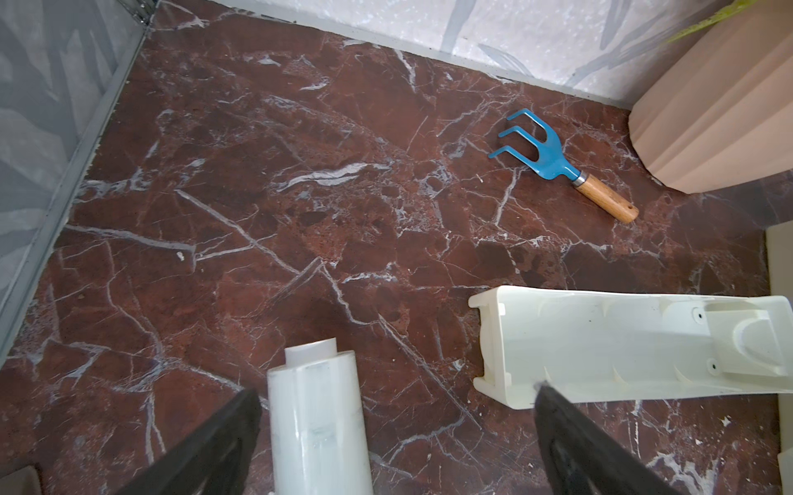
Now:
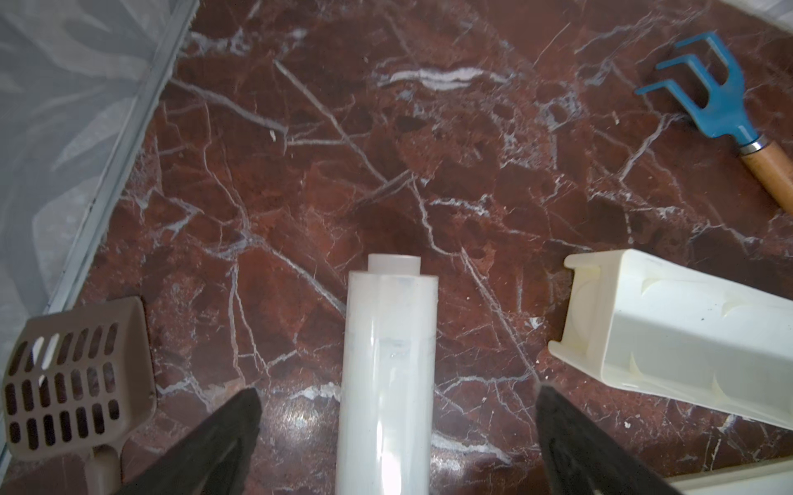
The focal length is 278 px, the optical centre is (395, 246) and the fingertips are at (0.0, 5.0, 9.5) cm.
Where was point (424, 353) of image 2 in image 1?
[350, 431]
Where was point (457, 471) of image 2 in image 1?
out of view
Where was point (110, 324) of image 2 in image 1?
out of view
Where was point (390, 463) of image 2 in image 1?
out of view
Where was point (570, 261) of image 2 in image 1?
[472, 302]
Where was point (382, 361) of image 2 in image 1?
[310, 454]
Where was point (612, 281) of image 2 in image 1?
[496, 316]
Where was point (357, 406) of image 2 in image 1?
out of view
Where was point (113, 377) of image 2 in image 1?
out of view
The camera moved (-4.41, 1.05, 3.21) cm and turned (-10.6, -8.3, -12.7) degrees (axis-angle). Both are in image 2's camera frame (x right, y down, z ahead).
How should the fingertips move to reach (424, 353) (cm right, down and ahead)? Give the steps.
Same point in image 1: (350, 431)
Lens distortion: small
Corrected for the turn = (350, 431) rotated by (10.6, 8.3, 12.7) degrees = (363, 354)
Disparity in x = 363 - 424 = -61 px
Pixels from centre = 363 - 395 = -32 px
Depth = (focal length * move right - pixels from centre * move ahead) / disparity = (278 * (-4.41) - (-32) * 3.21) / (-61) = (-1225.98 - (-102.72)) / (-61) = -1123.26 / (-61) = 18.4 cm
Right of the camera: about 1.9 cm
Down from the camera: about 6.7 cm
From the fingertips = (right, down, depth) - fingertips = (1.9, 6.7, 18.4) - (0.0, 5.0, 9.5) = (1.9, 1.7, 8.9) cm
Between the fingers? no
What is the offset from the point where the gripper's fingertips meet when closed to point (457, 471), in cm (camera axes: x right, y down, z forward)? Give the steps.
Same point in image 1: out of view, so can't triangulate
Depth by eye: about 23.8 cm
Right of the camera: about 5.4 cm
Down from the camera: about 18.1 cm
From the fingertips = (right, down, depth) - fingertips = (5.4, 18.1, 23.8) - (0.0, 5.0, 9.5) = (5.4, 13.1, 14.3) cm
Between the fingers? no
